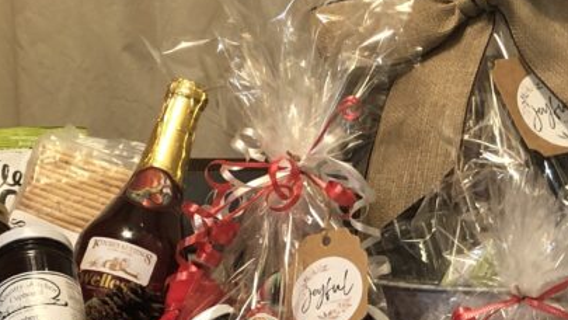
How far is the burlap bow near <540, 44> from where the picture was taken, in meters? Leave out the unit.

1.464

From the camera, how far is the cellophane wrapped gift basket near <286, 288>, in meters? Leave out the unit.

1.382

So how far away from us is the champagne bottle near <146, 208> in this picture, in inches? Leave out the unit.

57.2

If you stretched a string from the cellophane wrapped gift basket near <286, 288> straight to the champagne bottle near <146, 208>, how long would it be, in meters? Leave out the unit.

0.154

